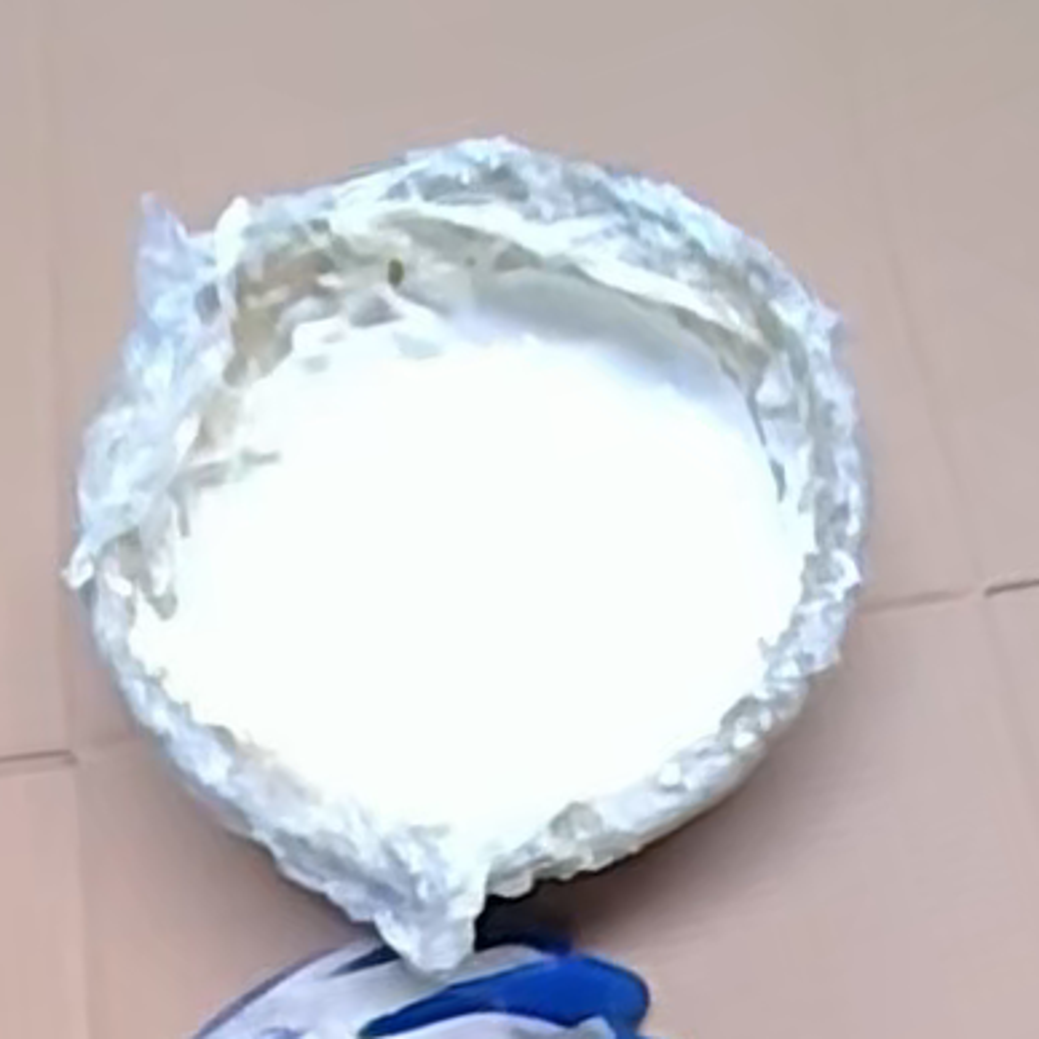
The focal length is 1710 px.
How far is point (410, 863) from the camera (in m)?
0.41
